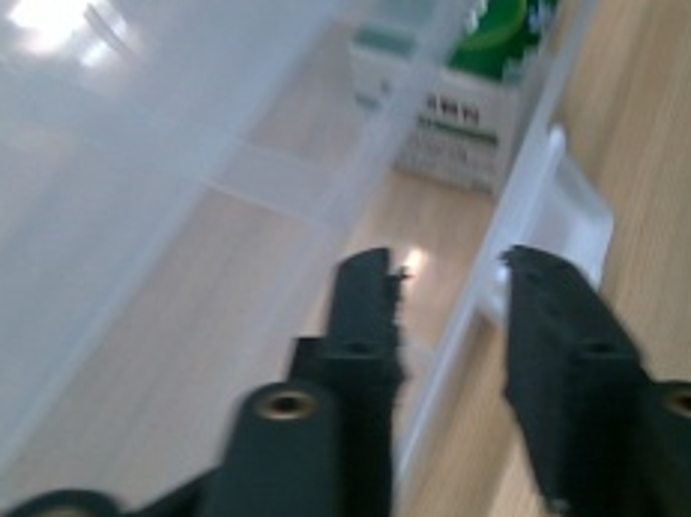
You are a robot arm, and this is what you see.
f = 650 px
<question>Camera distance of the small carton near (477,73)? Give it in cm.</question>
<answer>26.7</answer>
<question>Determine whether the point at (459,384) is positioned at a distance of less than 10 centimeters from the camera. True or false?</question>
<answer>false</answer>
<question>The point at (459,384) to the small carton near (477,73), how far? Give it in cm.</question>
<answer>13.3</answer>
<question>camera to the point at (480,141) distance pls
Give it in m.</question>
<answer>0.292</answer>
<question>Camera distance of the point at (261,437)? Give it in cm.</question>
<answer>6.6</answer>
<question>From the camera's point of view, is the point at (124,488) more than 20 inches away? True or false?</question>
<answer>false</answer>
